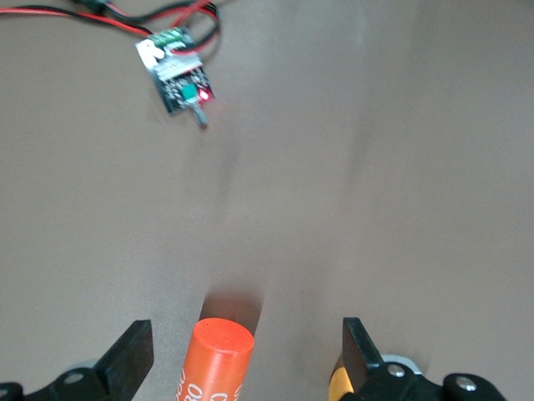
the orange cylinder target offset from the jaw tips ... Left 2.3 cm, then down 3.9 cm, then forward 5.4 cm
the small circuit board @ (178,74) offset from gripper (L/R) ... Left 5.2 cm
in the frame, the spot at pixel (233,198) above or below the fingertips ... Above
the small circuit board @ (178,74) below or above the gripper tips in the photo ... Above
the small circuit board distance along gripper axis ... 7.0 cm
